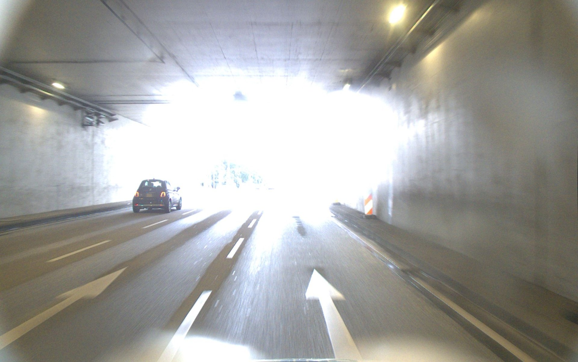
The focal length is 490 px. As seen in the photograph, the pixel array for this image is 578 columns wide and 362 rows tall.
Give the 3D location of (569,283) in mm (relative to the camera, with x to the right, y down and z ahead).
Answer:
(3280, 1189, 5785)

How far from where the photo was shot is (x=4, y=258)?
956cm

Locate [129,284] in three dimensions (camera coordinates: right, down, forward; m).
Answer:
(-2.39, 1.47, 7.11)

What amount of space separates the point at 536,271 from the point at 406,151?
7.09 meters

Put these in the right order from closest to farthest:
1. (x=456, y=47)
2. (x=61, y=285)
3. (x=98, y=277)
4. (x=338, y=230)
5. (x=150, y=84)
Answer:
(x=61, y=285) → (x=98, y=277) → (x=456, y=47) → (x=338, y=230) → (x=150, y=84)

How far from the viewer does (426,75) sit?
37.5 ft

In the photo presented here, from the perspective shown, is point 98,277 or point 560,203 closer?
point 560,203

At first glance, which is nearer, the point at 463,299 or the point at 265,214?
the point at 463,299

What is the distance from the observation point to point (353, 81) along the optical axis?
19359mm

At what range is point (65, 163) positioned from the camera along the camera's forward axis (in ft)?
68.0

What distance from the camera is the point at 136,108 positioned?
998 inches

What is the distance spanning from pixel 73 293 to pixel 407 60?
1003 cm

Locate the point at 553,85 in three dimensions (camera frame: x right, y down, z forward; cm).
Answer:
(327, -111, 612)

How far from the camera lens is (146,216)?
64.5 ft

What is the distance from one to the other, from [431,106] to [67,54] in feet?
34.7

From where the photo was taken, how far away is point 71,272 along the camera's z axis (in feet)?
26.2

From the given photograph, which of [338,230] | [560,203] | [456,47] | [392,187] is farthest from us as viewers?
[392,187]

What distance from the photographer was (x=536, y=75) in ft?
21.4

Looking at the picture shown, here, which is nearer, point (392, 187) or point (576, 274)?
point (576, 274)

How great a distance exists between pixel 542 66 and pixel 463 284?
9.71ft

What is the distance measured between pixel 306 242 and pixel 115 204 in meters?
18.1

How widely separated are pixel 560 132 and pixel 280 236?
8015 millimetres

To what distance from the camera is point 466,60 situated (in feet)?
29.5
